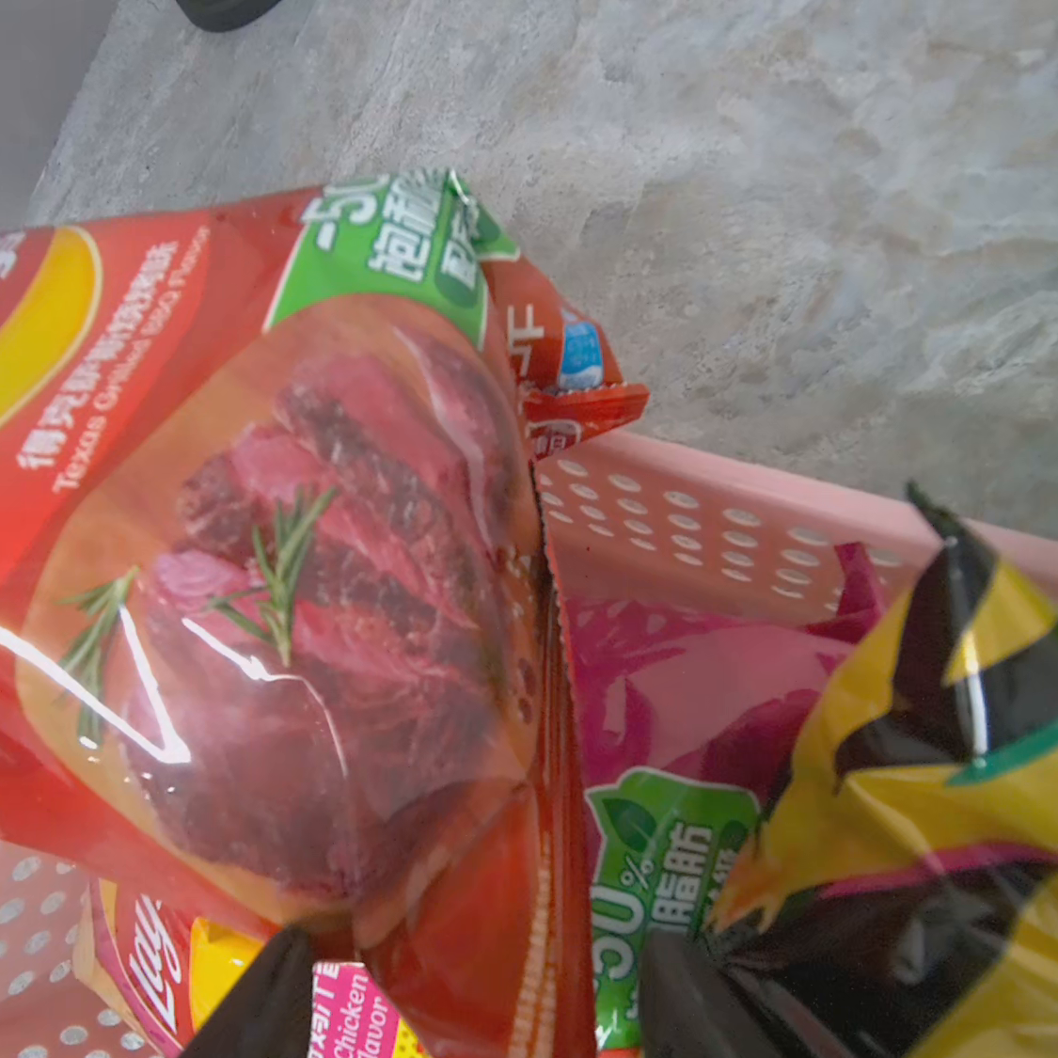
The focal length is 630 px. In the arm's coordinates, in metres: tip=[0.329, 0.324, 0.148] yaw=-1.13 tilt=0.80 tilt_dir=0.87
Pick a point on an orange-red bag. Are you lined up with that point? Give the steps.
Orange-red bag: pixel (85, 558)
Where the gripper would land, going straight down: (480, 955)
Offset right in the image ≈ -0.036 m
Offset up in the image ≈ 0.050 m
Image right, in the arm's axes = (cos(yaw), sin(yaw)) = (cos(-1.13), sin(-1.13)) = (0.427, -0.904)
Image up, in the arm's axes = (-sin(yaw), cos(yaw)) = (0.904, 0.427)
Move = offset right × image right + offset up × image up = -0.036 × (0.427, -0.904) + 0.050 × (0.904, 0.427) = (0.030, 0.054) m
Goal = tip + move = (0.329, 0.324) + (0.030, 0.054) = (0.359, 0.378) m
Length of the move = √(0.030² + 0.054²) = 0.062 m
Lined up (within 0.02 m)? 0.062 ≥ 0.02, so no
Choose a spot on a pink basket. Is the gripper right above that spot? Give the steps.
Pink basket: pixel (668, 523)
Where the gripper would land, going straight down: (480, 955)
Offset right in the image ≈ 0.025 m
Offset up in the image ≈ 0.083 m
Image right, in the arm's axes = (cos(yaw), sin(yaw)) = (cos(-1.13), sin(-1.13)) = (0.427, -0.904)
Image up, in the arm's axes = (-sin(yaw), cos(yaw)) = (0.904, 0.427)
Move = offset right × image right + offset up × image up = 0.025 × (0.427, -0.904) + 0.083 × (0.904, 0.427) = (0.086, 0.013) m
Goal = tip + move = (0.329, 0.324) + (0.086, 0.013) = (0.415, 0.337) m
Length of the move = √(0.086² + 0.013²) = 0.087 m
Lined up (within 0.02 m)? 0.087 ≥ 0.02, so no
